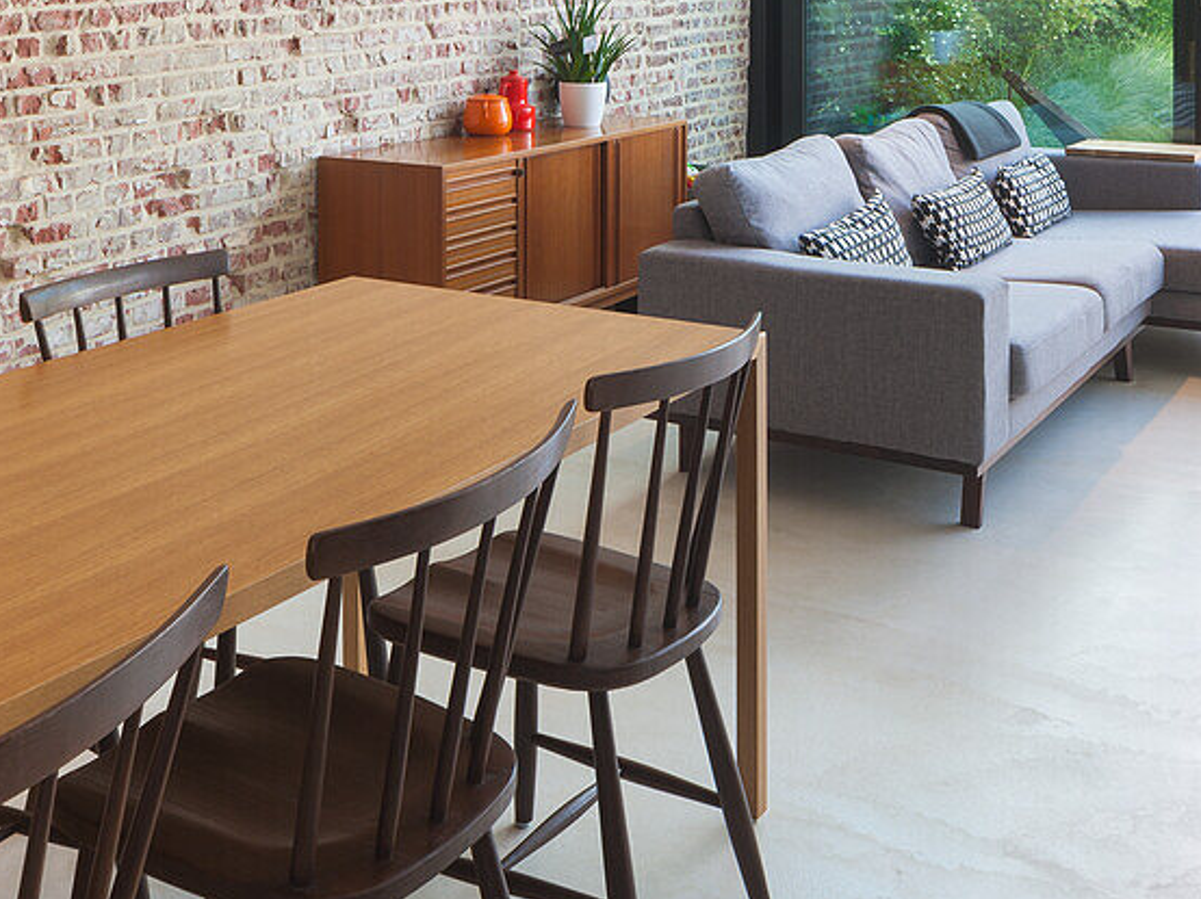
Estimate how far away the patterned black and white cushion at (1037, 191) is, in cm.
649.6
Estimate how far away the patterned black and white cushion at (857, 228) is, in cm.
498.8
